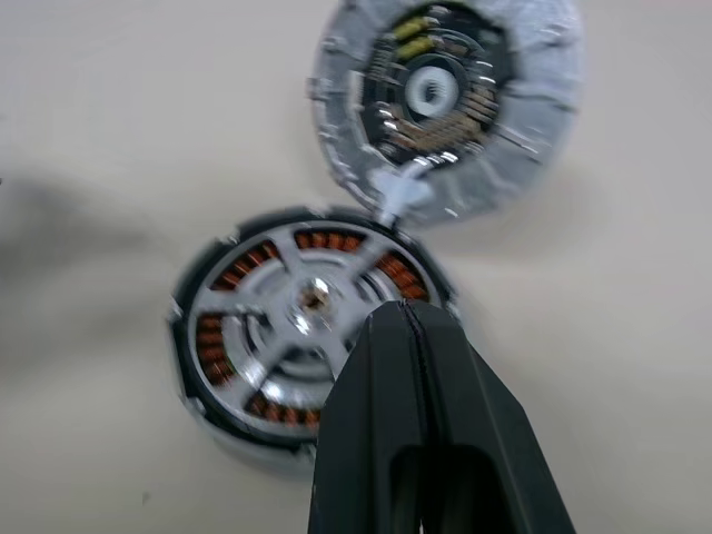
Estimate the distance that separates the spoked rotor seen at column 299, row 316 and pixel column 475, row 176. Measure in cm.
~7.5cm.
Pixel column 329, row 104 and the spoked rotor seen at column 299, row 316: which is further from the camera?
Pixel column 329, row 104.
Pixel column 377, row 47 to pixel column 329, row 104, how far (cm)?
~2.7cm.
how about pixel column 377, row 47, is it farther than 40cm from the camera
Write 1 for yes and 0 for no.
0
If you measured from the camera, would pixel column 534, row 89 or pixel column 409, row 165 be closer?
Pixel column 534, row 89.
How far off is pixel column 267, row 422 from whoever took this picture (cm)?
~12.5cm.
